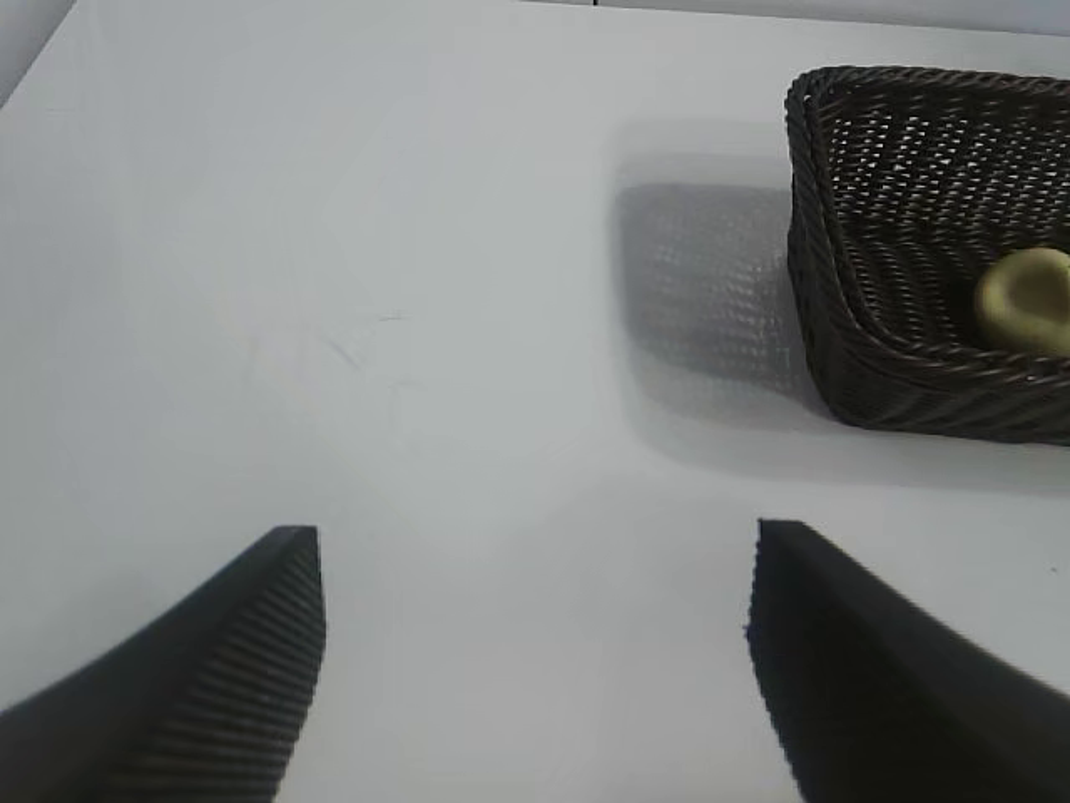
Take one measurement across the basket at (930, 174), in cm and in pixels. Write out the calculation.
Physical size ≈ 19.3 cm
Opposite edges: (927, 69), (927, 432)
Size in the image = 432 - 69 = 363 px
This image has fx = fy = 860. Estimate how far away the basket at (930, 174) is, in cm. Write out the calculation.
Depth = focal length · physical size / size in the image = 860 · 19.3 / 363 = 45.7 cm
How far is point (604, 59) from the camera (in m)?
0.62
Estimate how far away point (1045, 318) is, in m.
0.44
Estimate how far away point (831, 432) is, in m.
0.43
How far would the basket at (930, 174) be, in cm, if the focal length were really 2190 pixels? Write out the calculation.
Depth = focal length · physical size / size in the image = 2190 · 19.3 / 363 = 116.4 cm
